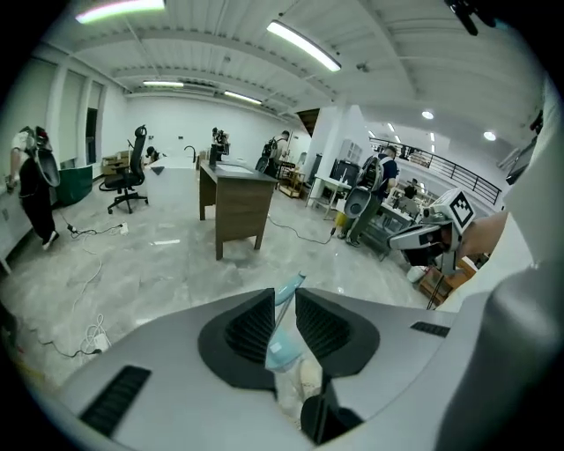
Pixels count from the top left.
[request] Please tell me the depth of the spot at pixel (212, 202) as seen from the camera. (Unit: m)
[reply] 1.51m
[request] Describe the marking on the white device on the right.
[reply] a black-and-white square marker
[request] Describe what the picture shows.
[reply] A gripper with black ribbed fingers holds a light-blue item in a bright, white-walled workspace with desks, an office chair and several people in the background.
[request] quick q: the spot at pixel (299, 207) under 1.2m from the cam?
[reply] no
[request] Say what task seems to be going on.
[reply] gripping a light-blue item
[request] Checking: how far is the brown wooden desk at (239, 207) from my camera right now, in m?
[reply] 0.97m
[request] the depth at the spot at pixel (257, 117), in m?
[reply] 4.21m
